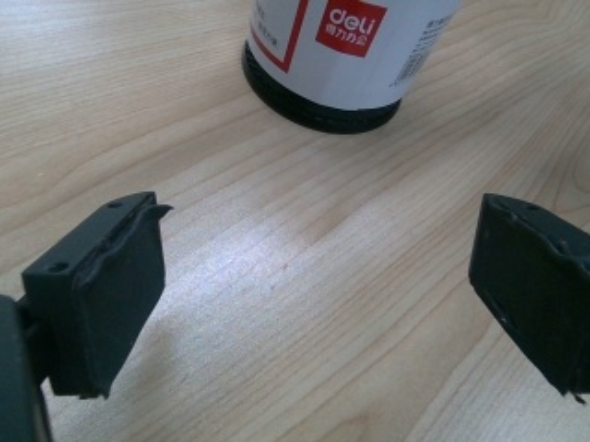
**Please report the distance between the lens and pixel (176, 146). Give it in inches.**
6.3 inches

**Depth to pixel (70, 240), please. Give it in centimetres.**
7.5 centimetres

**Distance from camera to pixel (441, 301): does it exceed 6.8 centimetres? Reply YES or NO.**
YES

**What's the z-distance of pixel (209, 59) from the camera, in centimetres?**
19.0 centimetres

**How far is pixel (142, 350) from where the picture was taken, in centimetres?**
12.0 centimetres

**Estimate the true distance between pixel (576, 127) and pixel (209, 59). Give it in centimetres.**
21.4 centimetres

